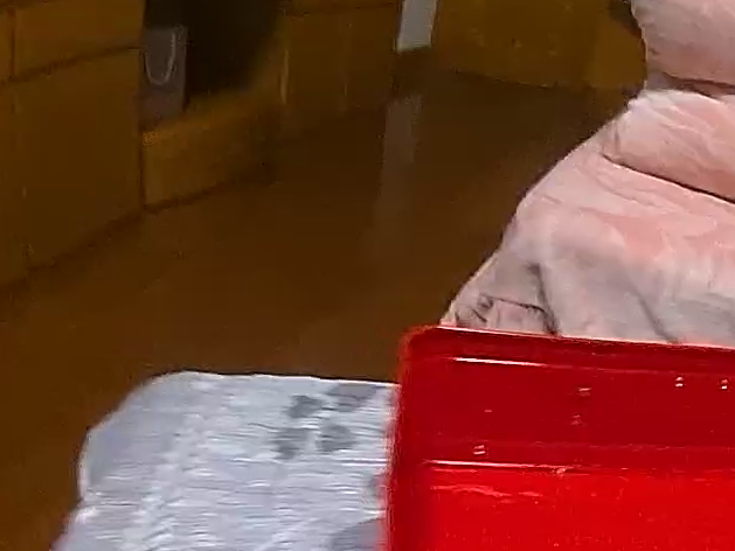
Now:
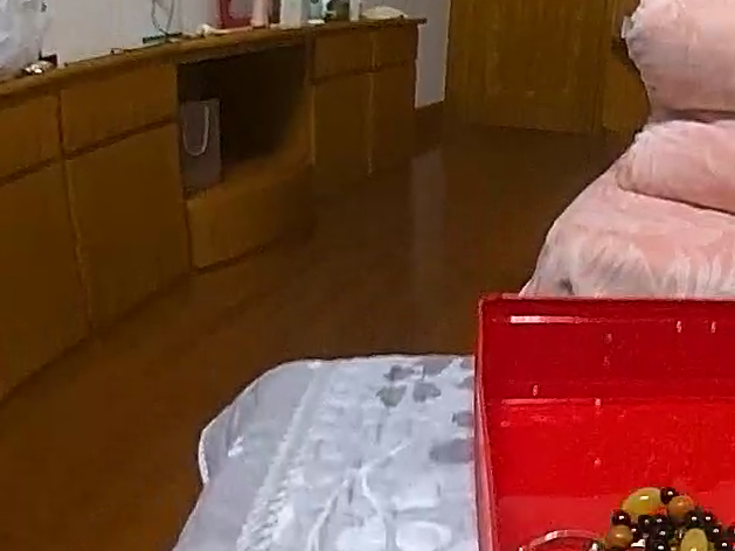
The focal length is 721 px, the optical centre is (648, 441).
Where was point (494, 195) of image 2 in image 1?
[470, 148]
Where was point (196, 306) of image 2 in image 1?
[143, 247]
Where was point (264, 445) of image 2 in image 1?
[121, 510]
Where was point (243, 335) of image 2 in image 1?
[187, 283]
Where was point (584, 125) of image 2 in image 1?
[571, 81]
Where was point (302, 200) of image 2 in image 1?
[266, 139]
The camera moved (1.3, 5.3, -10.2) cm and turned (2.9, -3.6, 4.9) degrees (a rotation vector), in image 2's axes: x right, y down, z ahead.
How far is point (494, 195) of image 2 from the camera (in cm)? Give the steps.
In image 1: (470, 148)
Lens distortion: too large to triangulate
Depth by eye ≈ 245.9 cm
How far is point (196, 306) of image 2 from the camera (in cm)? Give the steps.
In image 1: (143, 247)
Lens distortion: too large to triangulate
Depth by eye ≈ 147.4 cm
